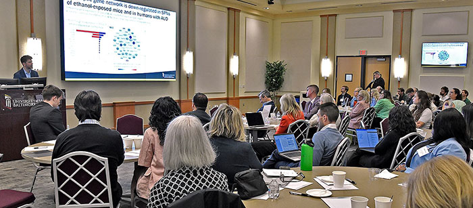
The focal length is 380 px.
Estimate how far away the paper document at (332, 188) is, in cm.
262.7
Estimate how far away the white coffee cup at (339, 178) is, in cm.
257.2
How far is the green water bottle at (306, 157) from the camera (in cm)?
305.1
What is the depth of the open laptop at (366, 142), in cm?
489.8
